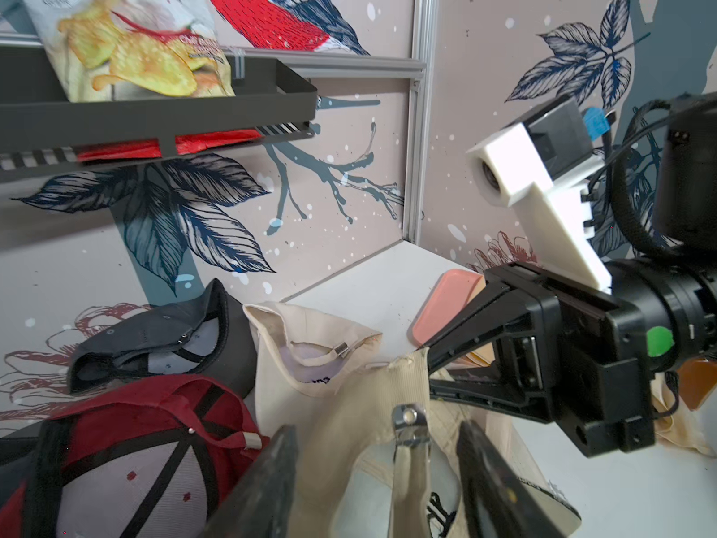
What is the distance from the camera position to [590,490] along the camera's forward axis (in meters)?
0.345

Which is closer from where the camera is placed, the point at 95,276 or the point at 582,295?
the point at 582,295

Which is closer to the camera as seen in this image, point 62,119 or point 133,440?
point 62,119

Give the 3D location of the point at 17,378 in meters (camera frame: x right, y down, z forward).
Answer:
(-0.472, 0.142, 0.447)

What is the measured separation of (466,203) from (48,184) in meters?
0.773

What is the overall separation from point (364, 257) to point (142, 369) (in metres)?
0.543

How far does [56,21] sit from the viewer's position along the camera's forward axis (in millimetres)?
292

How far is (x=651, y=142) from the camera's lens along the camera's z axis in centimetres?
47.9

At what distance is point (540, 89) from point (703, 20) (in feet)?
0.709

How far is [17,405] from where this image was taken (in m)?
0.454

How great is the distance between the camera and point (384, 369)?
161mm

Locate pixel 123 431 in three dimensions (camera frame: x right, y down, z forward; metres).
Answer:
(-0.262, 0.170, 0.356)

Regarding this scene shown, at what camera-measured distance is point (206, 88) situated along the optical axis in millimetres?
338

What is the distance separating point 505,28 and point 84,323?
0.880 meters

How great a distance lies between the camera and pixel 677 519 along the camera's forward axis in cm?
31.9

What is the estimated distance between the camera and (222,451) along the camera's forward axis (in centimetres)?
37.7

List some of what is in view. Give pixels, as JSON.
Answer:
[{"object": "metal buckle", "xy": [408, 421]}]

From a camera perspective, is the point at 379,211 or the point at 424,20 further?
the point at 379,211
